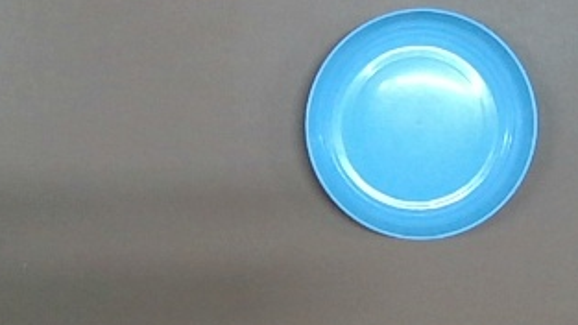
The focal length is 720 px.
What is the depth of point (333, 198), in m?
0.614
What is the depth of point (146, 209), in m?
0.639
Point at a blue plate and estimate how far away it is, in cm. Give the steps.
Pixel: (421, 115)
Edges: (305, 124), (536, 124)
Apparent span = 536 − 305 = 231 px
Actual span ≈ 19.8 cm
Depth = focal length × actual span / apparent span = 720 × 19.8 / 231 = 61.7 cm
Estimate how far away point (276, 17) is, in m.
0.627
